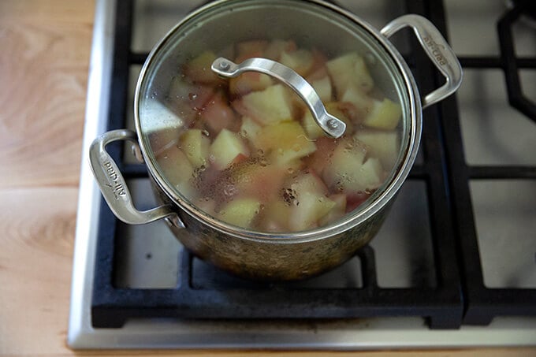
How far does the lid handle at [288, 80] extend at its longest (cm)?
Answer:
Roughly 10.6 cm
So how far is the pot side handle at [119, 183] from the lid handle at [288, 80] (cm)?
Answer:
Roughly 14.9 cm
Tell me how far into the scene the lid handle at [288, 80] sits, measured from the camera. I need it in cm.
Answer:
Roughly 69.1 cm
